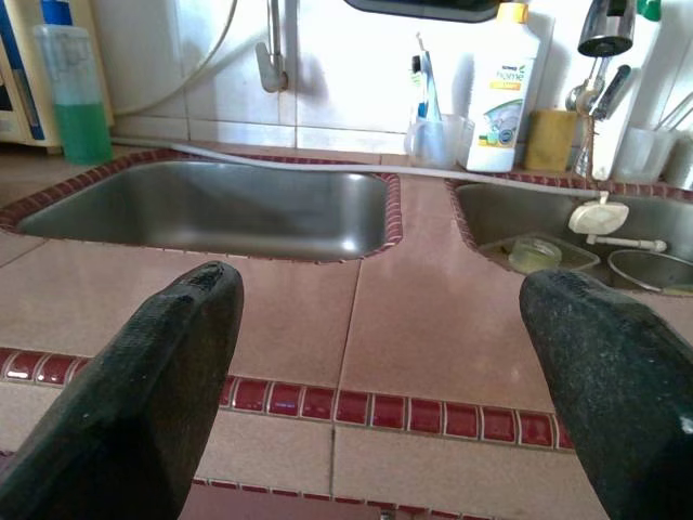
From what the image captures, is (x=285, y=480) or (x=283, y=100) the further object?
(x=283, y=100)

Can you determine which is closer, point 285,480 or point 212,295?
point 212,295

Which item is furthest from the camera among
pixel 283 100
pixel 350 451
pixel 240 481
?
pixel 283 100

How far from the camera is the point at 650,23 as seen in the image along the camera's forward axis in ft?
1.85

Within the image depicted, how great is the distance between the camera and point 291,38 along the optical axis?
26.80 inches

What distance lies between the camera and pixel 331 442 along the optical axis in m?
0.24

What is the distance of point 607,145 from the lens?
63.7cm

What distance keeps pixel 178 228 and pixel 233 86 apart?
25.4cm

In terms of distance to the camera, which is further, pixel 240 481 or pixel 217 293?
pixel 240 481

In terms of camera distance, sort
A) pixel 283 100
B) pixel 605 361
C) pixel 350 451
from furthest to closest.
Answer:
pixel 283 100, pixel 350 451, pixel 605 361

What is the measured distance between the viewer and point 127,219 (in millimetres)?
651

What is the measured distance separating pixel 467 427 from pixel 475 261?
0.19m

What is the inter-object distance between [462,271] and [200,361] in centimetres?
32.7

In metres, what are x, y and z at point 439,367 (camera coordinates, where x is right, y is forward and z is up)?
(0.056, 0.265, -0.070)

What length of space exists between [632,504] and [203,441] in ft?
0.24

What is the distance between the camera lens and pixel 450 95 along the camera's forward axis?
0.69m

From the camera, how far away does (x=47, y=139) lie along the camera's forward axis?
601mm

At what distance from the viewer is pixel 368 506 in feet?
0.86

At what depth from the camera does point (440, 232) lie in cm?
45.2

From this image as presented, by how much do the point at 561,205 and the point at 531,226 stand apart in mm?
53

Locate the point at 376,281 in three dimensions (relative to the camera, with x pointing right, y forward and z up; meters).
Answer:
(0.024, 0.357, -0.023)

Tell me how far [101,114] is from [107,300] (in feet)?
1.32

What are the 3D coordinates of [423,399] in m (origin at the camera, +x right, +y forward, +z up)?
(0.043, 0.243, -0.082)
